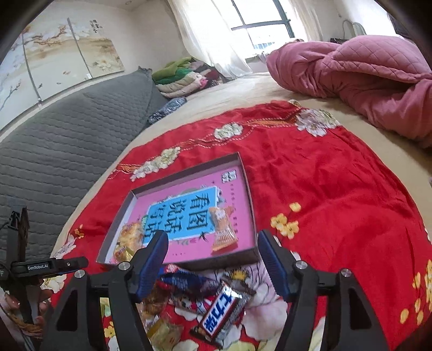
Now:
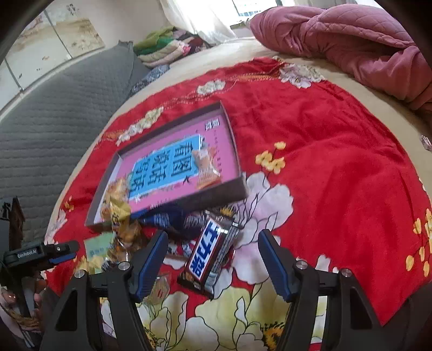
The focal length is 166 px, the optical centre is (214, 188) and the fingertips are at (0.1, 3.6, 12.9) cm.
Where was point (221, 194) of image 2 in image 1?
[236, 257]
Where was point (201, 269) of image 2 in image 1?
[214, 326]
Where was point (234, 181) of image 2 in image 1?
[250, 249]
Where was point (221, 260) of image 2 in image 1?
[232, 320]
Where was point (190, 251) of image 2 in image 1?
[204, 309]
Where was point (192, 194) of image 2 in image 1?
[209, 257]
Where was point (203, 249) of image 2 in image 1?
[217, 311]
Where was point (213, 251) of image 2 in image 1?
[226, 313]
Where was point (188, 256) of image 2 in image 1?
[201, 313]
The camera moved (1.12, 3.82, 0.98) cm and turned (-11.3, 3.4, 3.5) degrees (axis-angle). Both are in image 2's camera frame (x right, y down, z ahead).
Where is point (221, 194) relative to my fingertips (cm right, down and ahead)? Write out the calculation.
Match in image 1: (236, 257)
Lens distortion: too large to triangulate
Depth ~ 18.8 cm
Right of the camera = (x - centre x) * depth / focal length = (221 - 214) * 18.8 / 166 = 0.8 cm
Down from the camera = (y - centre y) * depth / focal length = (194 - 188) * 18.8 / 166 = 0.7 cm
Offset = (right, down, depth) - fingertips = (0.8, 0.7, 18.8) - (0.1, 3.6, 12.9) = (0.7, -2.9, 5.9) cm
If I closed now, would that point be between the fingertips? no
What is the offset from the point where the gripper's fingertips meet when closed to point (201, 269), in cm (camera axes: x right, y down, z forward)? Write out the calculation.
Match in image 1: (214, 326)
Lens distortion: too large to triangulate
Depth ~ 13.9 cm
Right of the camera ~ -1.1 cm
Down from the camera ~ 7.4 cm
Offset = (right, down, depth) - fingertips = (-1.1, 7.4, 13.9) - (0.1, 3.6, 12.9) = (-1.2, 3.8, 1.0) cm
If I closed now, would that point be between the fingertips? no
